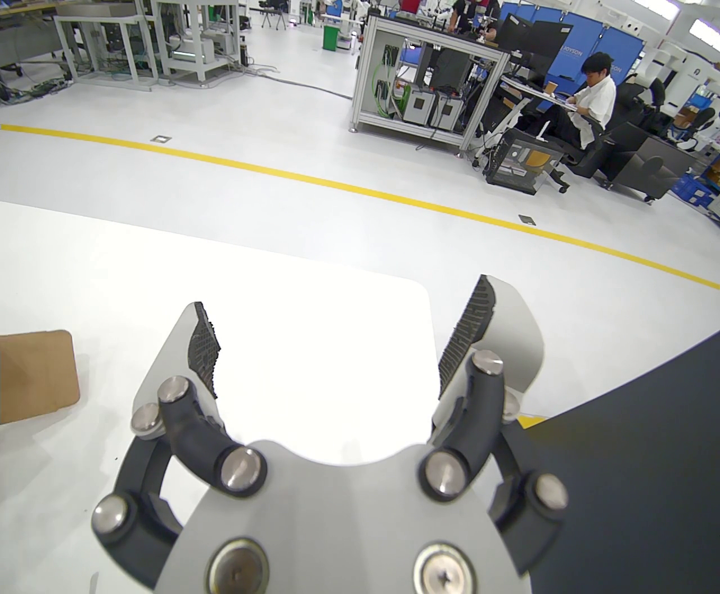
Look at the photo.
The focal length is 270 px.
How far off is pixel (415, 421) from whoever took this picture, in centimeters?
29.9 cm
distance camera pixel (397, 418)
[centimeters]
29.8 cm
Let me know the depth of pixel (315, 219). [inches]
62.8 in
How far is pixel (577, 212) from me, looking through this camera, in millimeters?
2287 mm
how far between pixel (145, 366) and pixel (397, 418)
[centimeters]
28.6 cm
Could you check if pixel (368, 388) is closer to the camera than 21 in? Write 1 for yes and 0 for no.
1
